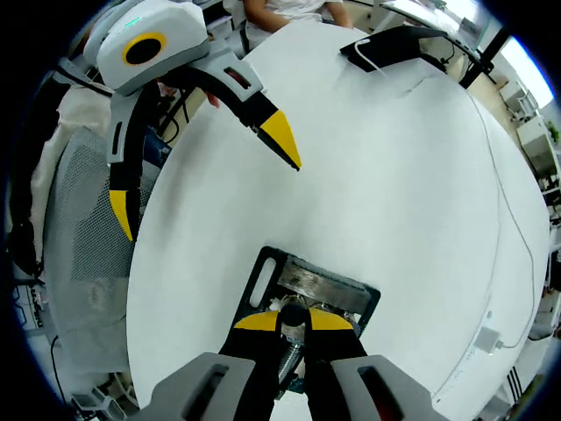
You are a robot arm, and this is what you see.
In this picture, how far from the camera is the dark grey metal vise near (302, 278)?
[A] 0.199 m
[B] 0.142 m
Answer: B
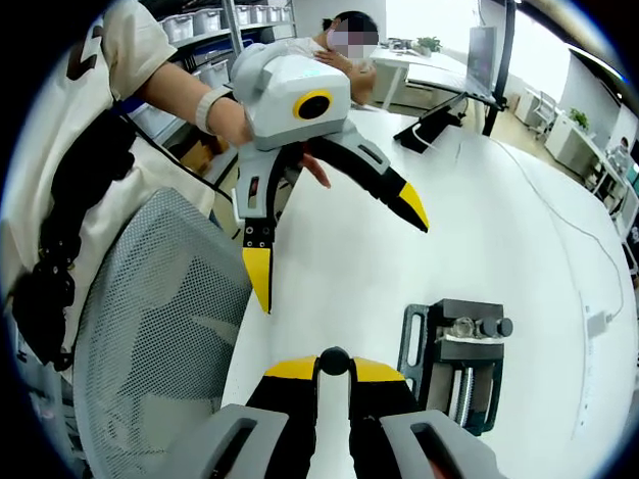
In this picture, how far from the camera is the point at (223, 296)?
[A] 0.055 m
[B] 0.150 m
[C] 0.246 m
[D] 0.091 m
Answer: C
